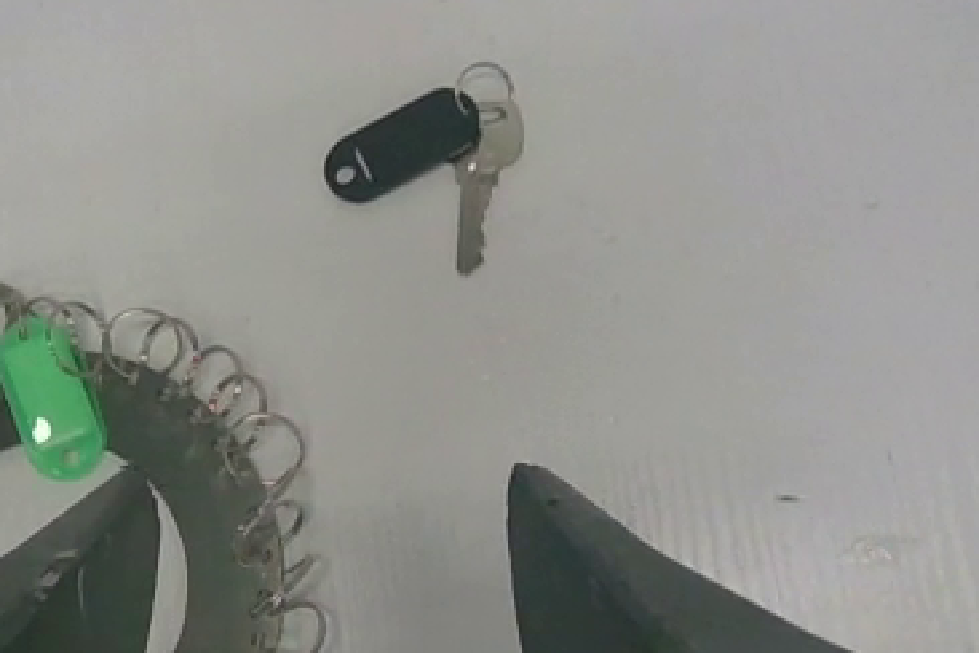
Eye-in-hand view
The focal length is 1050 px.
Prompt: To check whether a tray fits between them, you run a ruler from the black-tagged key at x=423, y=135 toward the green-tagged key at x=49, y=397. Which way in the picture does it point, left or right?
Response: Left.

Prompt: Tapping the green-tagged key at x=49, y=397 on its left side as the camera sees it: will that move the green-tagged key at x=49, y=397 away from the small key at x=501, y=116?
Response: No.

